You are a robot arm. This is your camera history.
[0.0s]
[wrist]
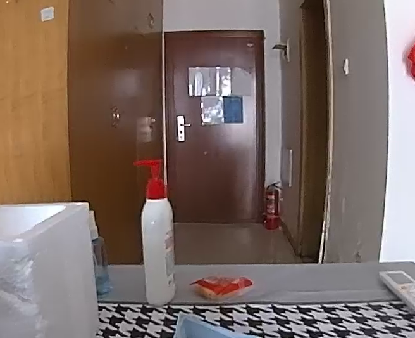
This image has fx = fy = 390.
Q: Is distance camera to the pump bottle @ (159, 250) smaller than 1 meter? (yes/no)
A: Yes
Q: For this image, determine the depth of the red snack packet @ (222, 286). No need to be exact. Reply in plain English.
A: The distance between the lens and the red snack packet @ (222, 286) is 0.5 meters.
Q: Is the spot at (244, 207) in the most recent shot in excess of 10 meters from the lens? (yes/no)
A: No
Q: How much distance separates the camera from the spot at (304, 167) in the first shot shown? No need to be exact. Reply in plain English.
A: Measured from the camera, the spot at (304, 167) in the first shot shown is 2.9 meters away.
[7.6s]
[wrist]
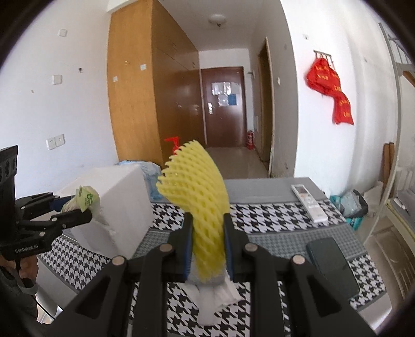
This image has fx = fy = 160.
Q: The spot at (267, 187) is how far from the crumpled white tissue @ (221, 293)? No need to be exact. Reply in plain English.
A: The 3D distance between the crumpled white tissue @ (221, 293) and the spot at (267, 187) comes to 0.4 meters.
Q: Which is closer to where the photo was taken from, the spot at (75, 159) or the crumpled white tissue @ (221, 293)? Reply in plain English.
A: Between the spot at (75, 159) and the crumpled white tissue @ (221, 293), the one more in the foreground is the crumpled white tissue @ (221, 293).
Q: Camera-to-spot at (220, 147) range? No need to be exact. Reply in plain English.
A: In camera coordinates, the spot at (220, 147) has a depth of 4.0 meters.
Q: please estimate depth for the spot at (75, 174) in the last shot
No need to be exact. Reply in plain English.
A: The spot at (75, 174) in the last shot has a depth from the camera of 1.0 meters.
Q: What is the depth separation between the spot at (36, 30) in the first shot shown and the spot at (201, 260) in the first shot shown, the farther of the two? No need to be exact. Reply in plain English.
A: The spot at (201, 260) in the first shot shown is farther from the camera than the spot at (36, 30) in the first shot shown by 1.4 meters.
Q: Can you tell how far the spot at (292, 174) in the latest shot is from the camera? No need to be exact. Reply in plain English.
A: The scene depth at the spot at (292, 174) in the latest shot is 1.4 meters.
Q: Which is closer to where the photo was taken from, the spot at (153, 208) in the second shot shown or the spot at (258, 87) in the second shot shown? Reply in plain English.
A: For the spot at (153, 208) in the second shot shown versus the spot at (258, 87) in the second shot shown, closer to the camera is the spot at (153, 208) in the second shot shown.
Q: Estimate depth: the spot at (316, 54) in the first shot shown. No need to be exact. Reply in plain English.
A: Seen from the camera, the spot at (316, 54) in the first shot shown lies at a depth of 2.8 meters.
